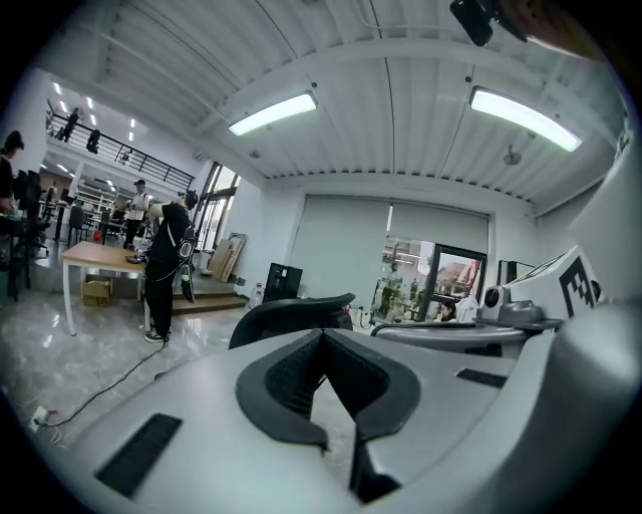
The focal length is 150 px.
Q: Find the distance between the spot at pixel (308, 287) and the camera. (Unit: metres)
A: Maybe 2.853m.
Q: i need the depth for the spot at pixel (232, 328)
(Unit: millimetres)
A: About 1920mm.
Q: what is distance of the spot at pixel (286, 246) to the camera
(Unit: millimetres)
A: Its depth is about 3000mm.
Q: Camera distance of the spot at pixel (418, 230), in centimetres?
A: The spot at pixel (418, 230) sits about 237.2cm away.
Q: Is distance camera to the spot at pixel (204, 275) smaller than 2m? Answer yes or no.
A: no
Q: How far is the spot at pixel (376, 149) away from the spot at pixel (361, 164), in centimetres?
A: 44.4cm
